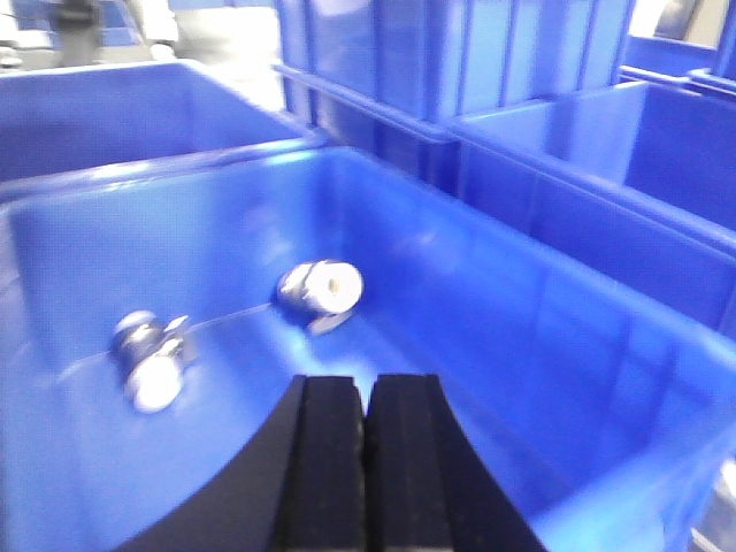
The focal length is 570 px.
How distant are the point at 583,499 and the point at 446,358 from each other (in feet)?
0.915

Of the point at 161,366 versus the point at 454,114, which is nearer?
the point at 161,366

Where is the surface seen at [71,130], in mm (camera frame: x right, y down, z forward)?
(-424, -179, 853)

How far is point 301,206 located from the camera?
55.8cm

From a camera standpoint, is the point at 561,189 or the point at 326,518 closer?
the point at 326,518

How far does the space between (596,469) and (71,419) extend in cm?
39.4

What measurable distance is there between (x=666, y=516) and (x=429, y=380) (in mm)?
217

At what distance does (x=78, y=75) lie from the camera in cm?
83.9

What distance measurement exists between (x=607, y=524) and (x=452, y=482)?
0.176 metres

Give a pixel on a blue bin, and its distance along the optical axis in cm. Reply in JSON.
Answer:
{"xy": [552, 380], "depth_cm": 39.3}

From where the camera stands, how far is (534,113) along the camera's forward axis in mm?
684

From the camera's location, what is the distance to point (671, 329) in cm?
31.3

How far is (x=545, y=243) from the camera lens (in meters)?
0.516

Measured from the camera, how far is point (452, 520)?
0.235ft

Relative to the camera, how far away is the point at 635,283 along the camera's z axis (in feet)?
1.443

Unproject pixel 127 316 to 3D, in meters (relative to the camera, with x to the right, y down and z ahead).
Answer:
(-0.196, 0.057, 0.488)

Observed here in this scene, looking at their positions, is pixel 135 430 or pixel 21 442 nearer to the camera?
pixel 21 442

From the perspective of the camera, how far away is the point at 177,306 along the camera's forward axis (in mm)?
503
